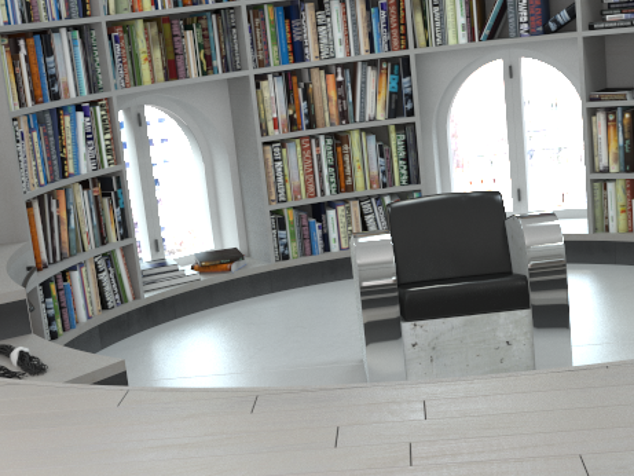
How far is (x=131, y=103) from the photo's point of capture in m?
6.98

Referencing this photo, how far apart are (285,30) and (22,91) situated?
1.83 meters

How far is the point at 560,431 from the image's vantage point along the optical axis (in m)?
2.46

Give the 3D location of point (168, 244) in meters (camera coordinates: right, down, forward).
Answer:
(-3.31, 0.14, 27.02)

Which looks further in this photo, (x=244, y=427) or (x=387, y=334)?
(x=387, y=334)

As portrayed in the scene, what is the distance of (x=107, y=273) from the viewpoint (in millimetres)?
6326

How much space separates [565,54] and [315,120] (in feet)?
4.85

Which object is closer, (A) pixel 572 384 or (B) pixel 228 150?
(A) pixel 572 384

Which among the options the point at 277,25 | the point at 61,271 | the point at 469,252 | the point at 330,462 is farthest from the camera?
the point at 277,25

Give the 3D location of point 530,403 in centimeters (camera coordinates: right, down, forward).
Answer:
(46, 36, 264)

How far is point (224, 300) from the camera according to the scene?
6916 millimetres

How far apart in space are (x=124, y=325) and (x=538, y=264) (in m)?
2.45

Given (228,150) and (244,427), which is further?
(228,150)

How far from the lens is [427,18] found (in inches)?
278

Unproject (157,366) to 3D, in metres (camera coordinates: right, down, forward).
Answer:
(-0.76, 0.62, 5.78)

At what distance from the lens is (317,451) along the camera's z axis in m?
2.47

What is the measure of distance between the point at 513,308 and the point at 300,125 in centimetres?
251

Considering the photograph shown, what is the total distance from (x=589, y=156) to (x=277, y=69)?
1793mm

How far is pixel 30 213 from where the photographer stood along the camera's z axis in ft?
18.8

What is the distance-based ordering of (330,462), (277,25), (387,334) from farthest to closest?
1. (277,25)
2. (387,334)
3. (330,462)

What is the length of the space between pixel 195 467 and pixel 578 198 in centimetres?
2993

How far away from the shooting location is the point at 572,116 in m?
31.2

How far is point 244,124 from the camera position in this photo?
7051 millimetres
